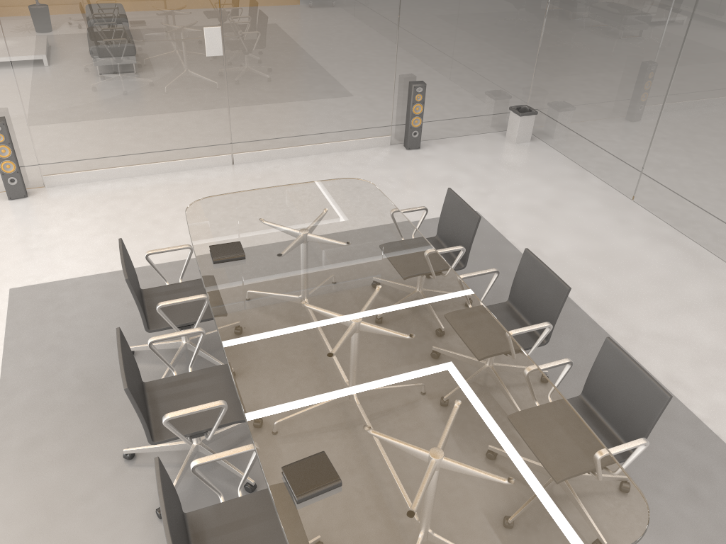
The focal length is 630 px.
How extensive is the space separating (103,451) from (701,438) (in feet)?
10.9

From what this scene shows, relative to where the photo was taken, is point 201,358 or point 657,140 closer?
point 201,358

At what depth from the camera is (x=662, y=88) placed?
214 inches

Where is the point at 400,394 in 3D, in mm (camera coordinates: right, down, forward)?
(164, 543, 2777)

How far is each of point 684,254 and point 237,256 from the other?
12.4ft

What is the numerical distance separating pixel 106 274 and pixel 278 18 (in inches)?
108

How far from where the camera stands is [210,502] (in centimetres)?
311

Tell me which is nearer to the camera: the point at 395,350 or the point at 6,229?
the point at 395,350

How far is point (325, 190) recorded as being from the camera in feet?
14.2

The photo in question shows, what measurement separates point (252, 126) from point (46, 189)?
77.2 inches

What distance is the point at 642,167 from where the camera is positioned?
228 inches

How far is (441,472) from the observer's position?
8.03 feet

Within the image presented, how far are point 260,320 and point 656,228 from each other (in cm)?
398

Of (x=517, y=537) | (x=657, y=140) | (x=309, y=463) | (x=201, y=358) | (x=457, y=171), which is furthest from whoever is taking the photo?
(x=457, y=171)

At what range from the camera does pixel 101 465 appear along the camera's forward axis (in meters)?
3.26

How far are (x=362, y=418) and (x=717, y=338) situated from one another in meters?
2.97

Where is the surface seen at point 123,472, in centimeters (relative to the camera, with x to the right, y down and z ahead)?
(-123, 103, 323)

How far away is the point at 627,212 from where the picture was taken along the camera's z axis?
579 cm

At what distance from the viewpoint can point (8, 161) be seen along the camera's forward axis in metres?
5.32

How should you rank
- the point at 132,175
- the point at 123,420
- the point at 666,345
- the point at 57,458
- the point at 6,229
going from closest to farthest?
the point at 57,458 → the point at 123,420 → the point at 666,345 → the point at 6,229 → the point at 132,175

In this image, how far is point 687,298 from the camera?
471 cm

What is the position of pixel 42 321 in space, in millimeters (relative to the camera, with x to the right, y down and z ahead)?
(-2129, 328, 4181)

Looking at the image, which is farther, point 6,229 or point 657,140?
point 657,140
